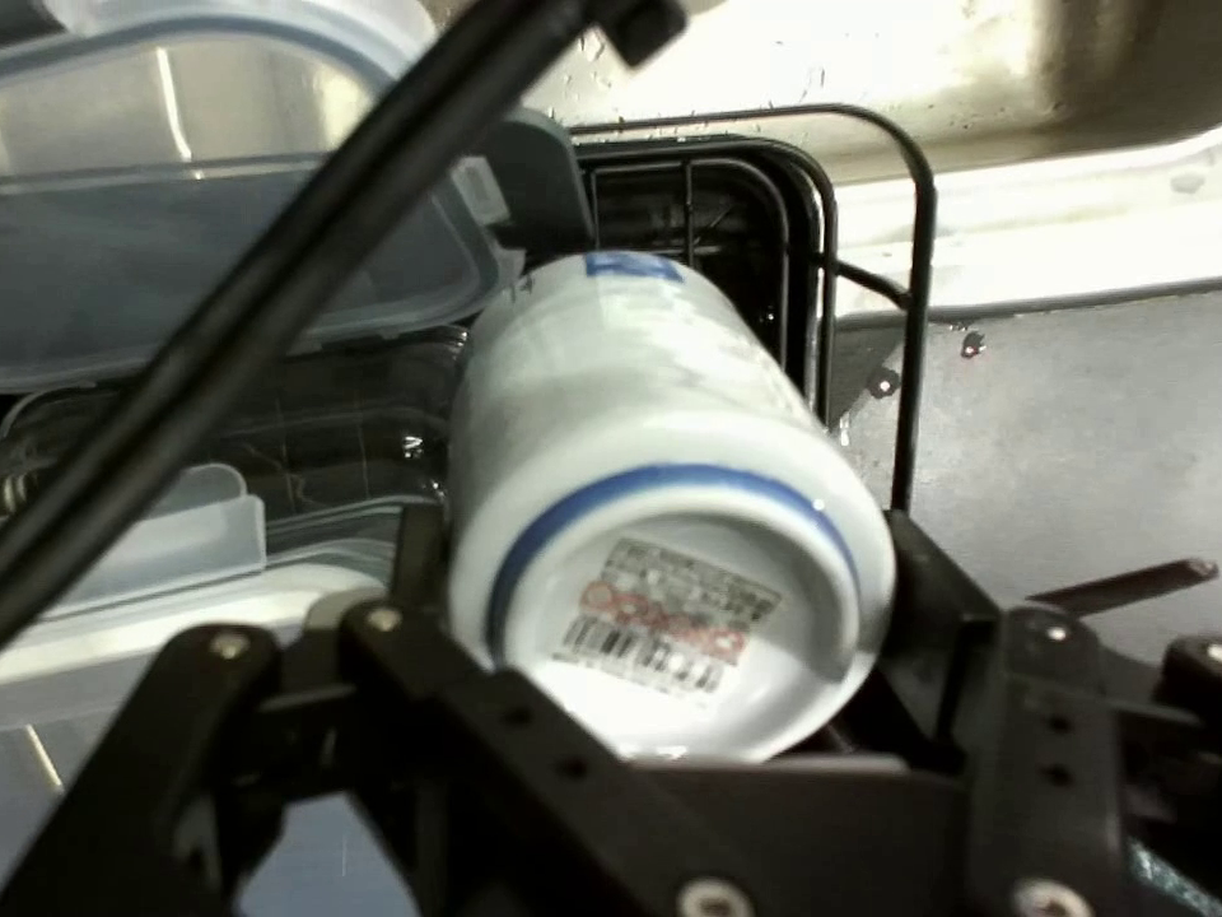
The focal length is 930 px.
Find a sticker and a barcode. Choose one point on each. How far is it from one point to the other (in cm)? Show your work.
Sticker: pixel (668, 615), depth ≈ 14.2 cm
Barcode: pixel (629, 653), depth ≈ 14.5 cm
Difference across the image ≈ 0.8 cm
Depth difference = 14.5 - 14.2 = 0.3 cm
Distance = sqrt(difference across the image^2 + depth difference^2) = sqrt(0.8^2 + 0.3^2) = 0.9 cm
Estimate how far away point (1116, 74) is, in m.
0.362
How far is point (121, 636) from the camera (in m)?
0.205
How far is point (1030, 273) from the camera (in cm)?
30.6
